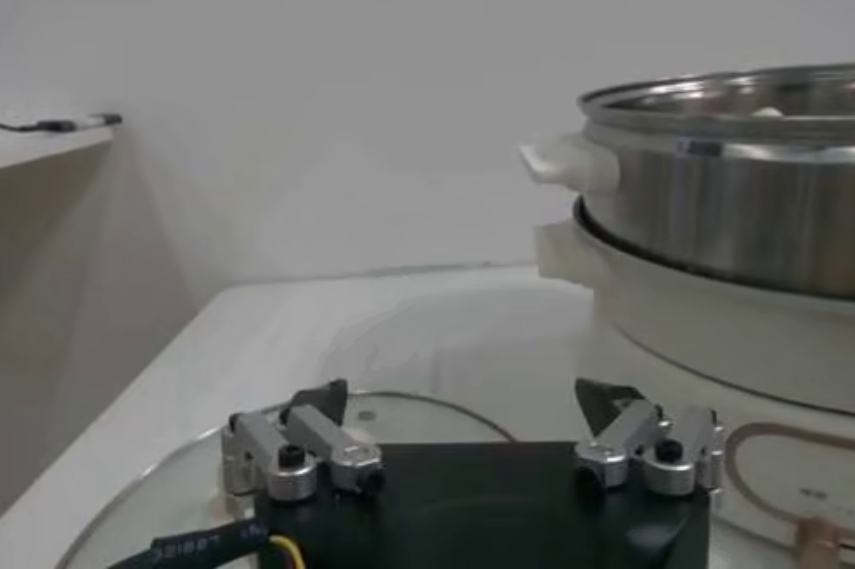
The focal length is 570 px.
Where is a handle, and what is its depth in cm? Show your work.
Location: (568, 161)
Endpoints: (523, 163), (618, 163)
Size in the image = 618 − 523 = 95 px
Actual size ≈ 5.1 cm
Distance from the camera = focal length × actual size ÷ size in the image = 570 × 5.1 ÷ 95 = 30.6 cm
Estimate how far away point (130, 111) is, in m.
0.659
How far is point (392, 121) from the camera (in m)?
0.652
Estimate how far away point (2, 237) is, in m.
0.717
